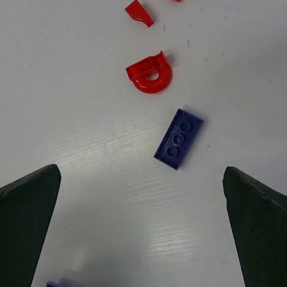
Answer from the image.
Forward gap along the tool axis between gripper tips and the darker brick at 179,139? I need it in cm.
13 cm.
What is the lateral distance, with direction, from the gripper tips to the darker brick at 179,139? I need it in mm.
Should be 37 mm right.
